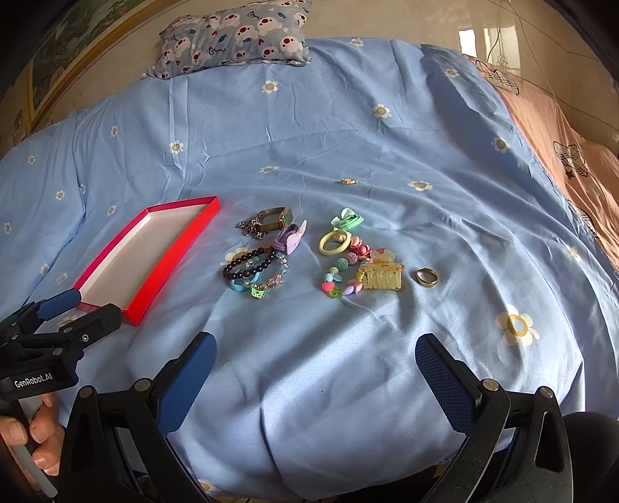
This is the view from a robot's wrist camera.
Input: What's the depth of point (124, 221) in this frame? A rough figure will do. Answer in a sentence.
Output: From where the picture was taken, point (124, 221) is about 20 in away.
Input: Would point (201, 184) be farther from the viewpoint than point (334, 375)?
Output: Yep
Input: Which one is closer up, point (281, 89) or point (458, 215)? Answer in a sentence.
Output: Out of point (281, 89) and point (458, 215), closest to the camera is point (458, 215).
